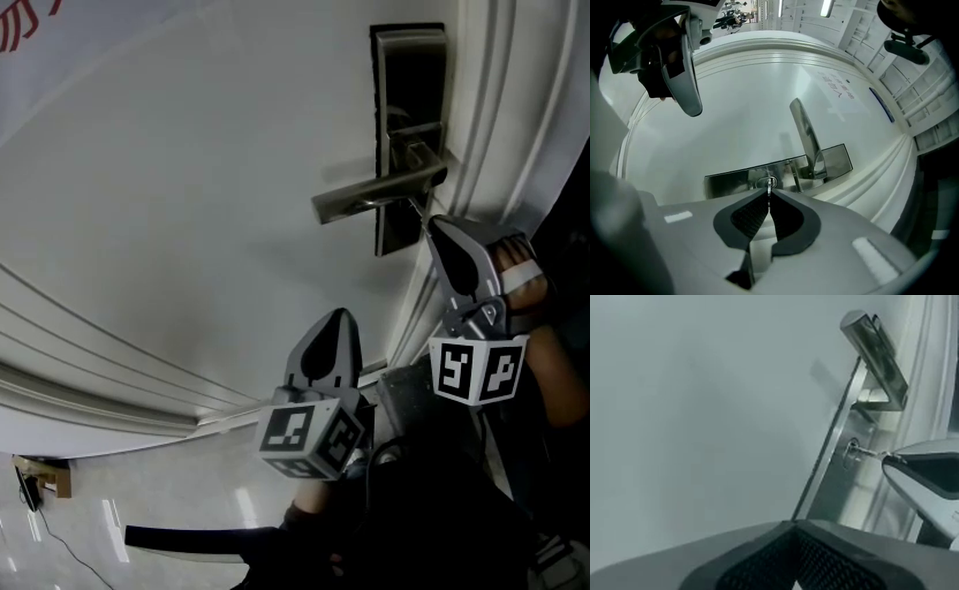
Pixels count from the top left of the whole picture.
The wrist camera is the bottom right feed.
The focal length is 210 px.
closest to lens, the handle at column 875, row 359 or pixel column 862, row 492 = handle at column 875, row 359
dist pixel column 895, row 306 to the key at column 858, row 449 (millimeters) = 274
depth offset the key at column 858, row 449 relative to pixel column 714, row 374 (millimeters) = 90
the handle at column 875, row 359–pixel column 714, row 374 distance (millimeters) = 140
